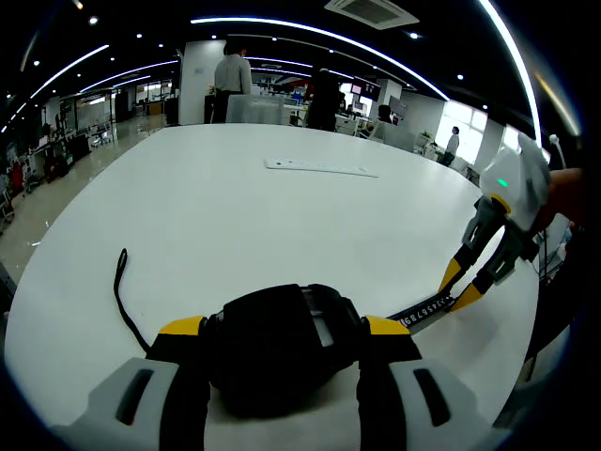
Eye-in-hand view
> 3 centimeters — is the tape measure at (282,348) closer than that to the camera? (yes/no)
No.
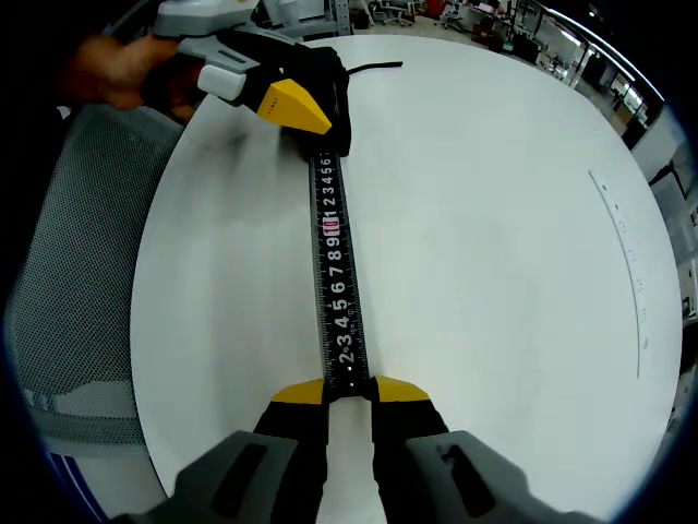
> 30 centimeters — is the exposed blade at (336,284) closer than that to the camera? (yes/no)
Yes.
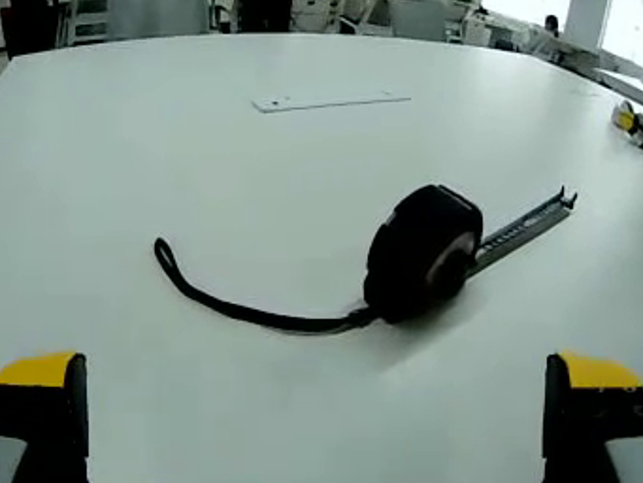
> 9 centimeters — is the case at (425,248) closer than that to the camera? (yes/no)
No.
